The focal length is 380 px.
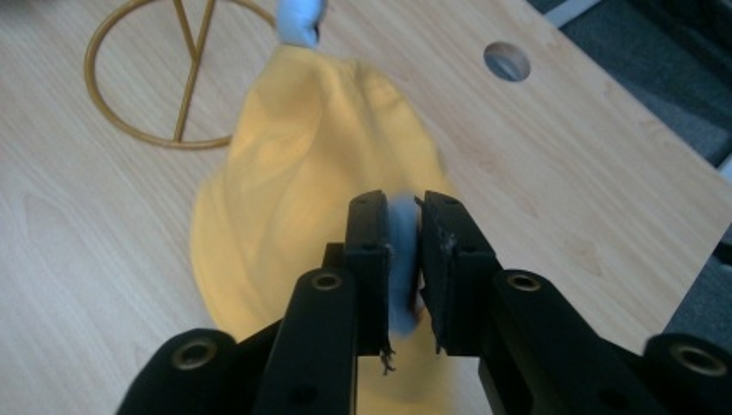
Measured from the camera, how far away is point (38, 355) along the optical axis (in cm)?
21.8

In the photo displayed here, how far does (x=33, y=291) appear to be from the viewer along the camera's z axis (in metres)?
0.229

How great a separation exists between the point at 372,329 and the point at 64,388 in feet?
0.766

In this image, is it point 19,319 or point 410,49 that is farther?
point 410,49

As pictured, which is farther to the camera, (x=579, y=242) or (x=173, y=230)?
(x=579, y=242)

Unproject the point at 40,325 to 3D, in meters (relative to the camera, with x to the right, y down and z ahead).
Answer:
(-0.195, 0.071, 0.223)

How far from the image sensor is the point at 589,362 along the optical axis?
0.052m

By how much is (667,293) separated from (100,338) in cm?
41.9

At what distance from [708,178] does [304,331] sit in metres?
0.458

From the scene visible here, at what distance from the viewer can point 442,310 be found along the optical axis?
81 mm

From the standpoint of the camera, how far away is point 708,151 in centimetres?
121.0

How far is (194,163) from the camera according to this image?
0.908 feet

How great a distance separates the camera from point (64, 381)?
0.216 m

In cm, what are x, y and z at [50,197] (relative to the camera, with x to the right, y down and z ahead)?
(-21.1, -0.6, 25.0)

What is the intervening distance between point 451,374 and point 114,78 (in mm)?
333

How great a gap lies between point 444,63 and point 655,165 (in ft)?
0.733

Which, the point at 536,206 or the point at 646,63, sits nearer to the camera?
the point at 536,206

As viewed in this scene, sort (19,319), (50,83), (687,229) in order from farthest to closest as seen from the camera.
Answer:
(687,229) → (50,83) → (19,319)

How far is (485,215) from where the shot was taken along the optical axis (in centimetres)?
30.5

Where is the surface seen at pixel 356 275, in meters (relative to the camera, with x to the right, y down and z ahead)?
(-0.002, 0.014, 0.078)

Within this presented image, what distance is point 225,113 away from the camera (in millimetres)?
296

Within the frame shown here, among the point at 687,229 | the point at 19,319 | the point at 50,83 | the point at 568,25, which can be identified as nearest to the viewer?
the point at 19,319

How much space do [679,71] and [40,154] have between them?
1760mm
